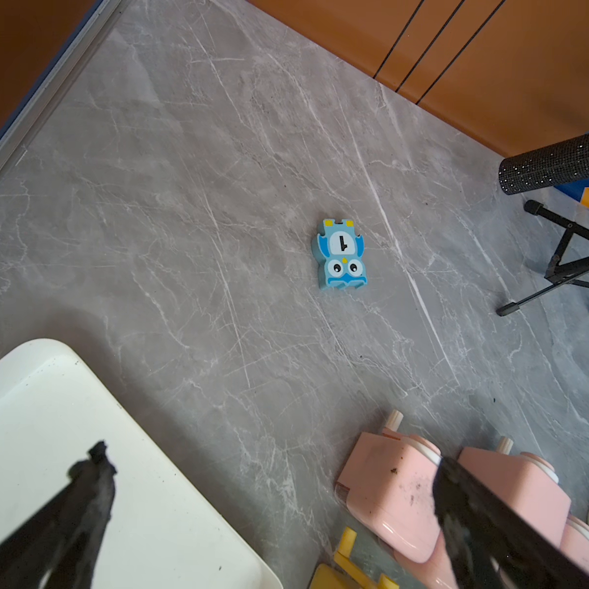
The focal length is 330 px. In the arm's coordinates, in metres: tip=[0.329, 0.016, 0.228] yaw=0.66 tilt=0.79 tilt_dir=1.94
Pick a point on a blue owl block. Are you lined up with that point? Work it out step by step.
Blue owl block: at (337, 248)
Spot straight below the gripper: (212, 420)
Error right in the image ≈ 0.121 m
Error up in the image ≈ 0.157 m
Image right, in the arm's axes = (cos(yaw), sin(yaw)) = (cos(0.66), sin(0.66)) = (0.790, 0.613)
Image up, in the arm's axes = (-sin(yaw), cos(yaw)) = (-0.613, 0.790)
Move = error right × image right + error up × image up = 0.121 × (0.790, 0.613) + 0.157 × (-0.613, 0.790) = (-0.001, 0.198) m
Goal = tip + move = (0.329, 0.016) + (-0.001, 0.198) = (0.328, 0.214) m
Length of the move = √((-0.001)² + 0.198²) = 0.198 m
Lined up (within 0.02 m)? 0.198 ≥ 0.02, so no
